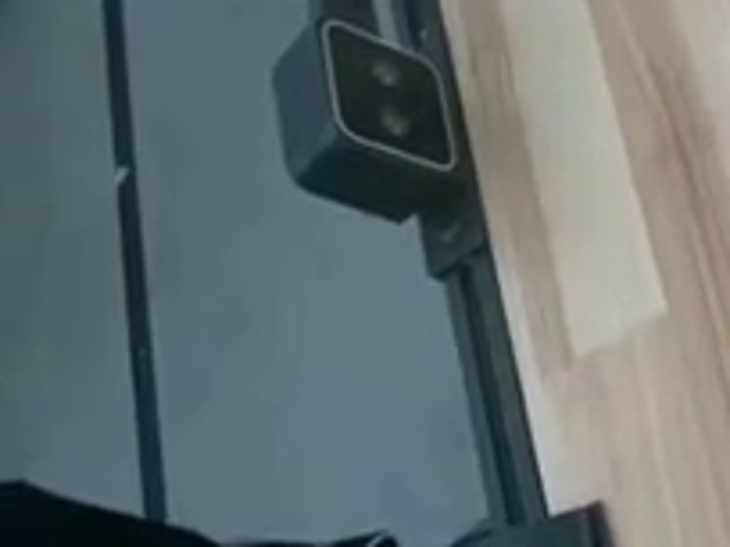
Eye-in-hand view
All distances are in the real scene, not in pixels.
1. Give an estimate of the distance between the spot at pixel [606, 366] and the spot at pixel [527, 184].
About 2.7 inches.
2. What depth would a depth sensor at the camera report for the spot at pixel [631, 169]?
Depth: 12.8 inches.
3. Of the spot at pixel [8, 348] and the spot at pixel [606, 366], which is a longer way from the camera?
It would be the spot at pixel [8, 348].
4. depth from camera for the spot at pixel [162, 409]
83.1 inches or so.
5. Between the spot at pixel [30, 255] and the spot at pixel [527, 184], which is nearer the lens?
The spot at pixel [527, 184], it seems.
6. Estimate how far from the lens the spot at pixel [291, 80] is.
14.3 inches, roughly.
